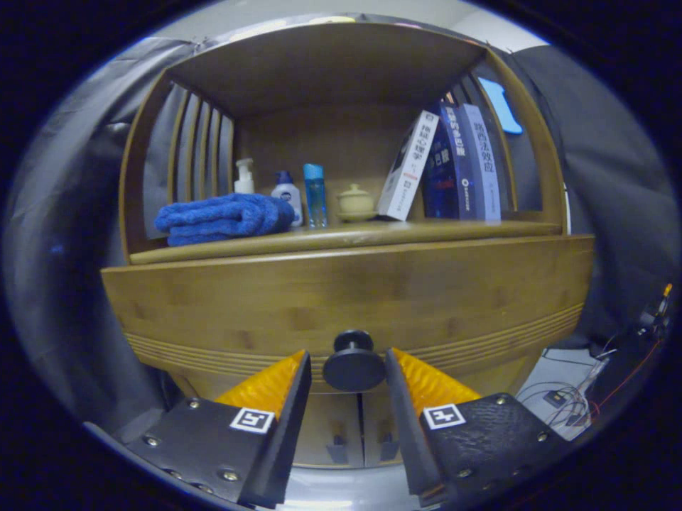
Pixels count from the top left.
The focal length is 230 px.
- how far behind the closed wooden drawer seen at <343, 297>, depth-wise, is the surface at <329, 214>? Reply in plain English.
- The gap is 343 mm.
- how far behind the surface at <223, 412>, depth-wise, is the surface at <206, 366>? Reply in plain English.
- The gap is 135 mm.
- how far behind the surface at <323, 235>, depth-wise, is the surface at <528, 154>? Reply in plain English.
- The gap is 238 mm.
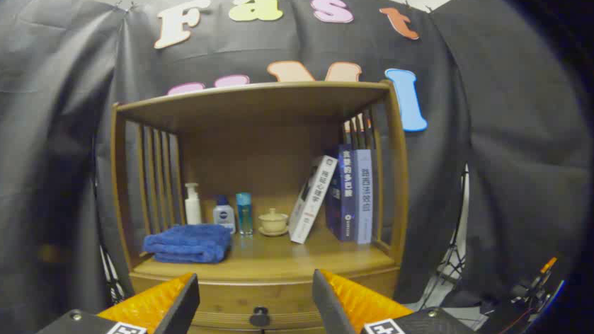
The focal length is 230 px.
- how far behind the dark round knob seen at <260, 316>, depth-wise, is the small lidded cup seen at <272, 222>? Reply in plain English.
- The gap is 278 mm.
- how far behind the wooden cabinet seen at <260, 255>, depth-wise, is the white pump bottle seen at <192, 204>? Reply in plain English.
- The gap is 125 mm.
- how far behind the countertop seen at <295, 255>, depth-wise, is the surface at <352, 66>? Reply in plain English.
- The gap is 324 mm.
